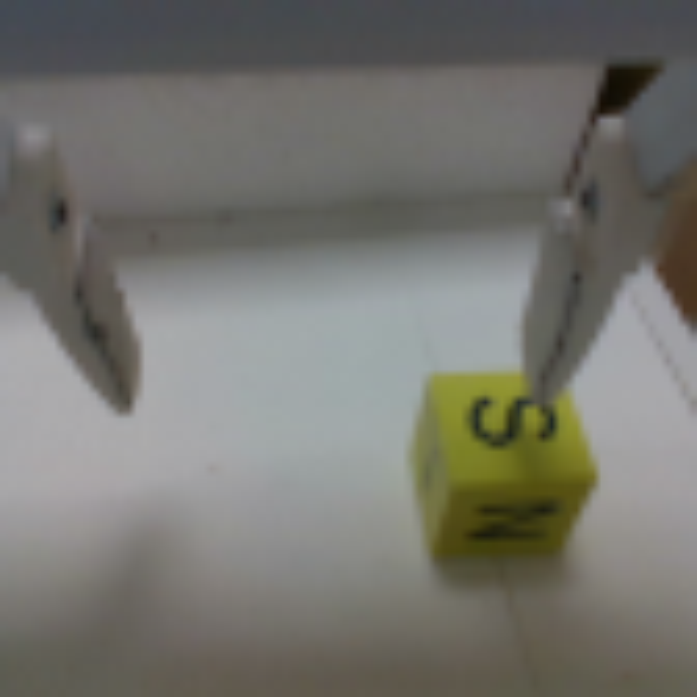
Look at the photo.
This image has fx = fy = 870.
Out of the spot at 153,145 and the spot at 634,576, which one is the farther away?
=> the spot at 153,145
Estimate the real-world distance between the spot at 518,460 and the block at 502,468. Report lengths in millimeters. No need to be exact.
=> ~5 mm
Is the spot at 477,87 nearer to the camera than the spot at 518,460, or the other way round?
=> the spot at 518,460
